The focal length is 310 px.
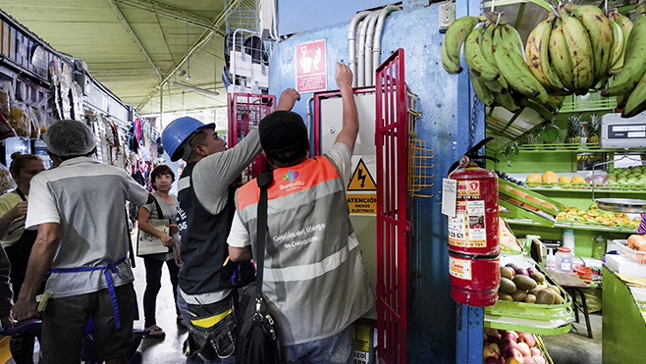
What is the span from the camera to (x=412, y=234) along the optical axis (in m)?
1.93

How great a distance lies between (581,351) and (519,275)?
96.9 inches

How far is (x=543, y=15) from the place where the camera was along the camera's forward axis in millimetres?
1564

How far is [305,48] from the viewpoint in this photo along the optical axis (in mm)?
2298

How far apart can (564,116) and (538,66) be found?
4.41 m

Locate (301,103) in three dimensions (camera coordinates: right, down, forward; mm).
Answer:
(-155, -578, 2303)

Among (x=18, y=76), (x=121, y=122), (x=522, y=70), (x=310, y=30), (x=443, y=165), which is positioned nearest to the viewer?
(x=522, y=70)

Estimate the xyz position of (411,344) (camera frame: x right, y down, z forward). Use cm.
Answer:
(57, 105, 202)

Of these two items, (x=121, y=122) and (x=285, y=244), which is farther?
(x=121, y=122)

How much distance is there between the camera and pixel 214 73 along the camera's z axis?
454 inches

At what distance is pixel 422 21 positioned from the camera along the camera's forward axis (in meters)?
1.98

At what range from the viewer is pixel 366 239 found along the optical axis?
200 centimetres

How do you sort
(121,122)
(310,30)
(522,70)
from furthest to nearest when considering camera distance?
(121,122), (310,30), (522,70)

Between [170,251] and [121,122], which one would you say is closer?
[170,251]

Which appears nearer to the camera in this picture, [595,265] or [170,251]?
[170,251]

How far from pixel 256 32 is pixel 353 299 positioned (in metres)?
3.14

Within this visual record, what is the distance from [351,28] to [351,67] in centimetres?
25

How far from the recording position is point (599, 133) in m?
4.36

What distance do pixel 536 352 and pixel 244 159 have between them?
7.62 ft

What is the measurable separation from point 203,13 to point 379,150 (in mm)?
7569

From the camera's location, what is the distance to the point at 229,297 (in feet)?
5.76

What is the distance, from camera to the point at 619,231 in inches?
156

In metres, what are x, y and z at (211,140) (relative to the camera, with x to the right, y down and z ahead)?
(-0.69, -0.25, 1.93)
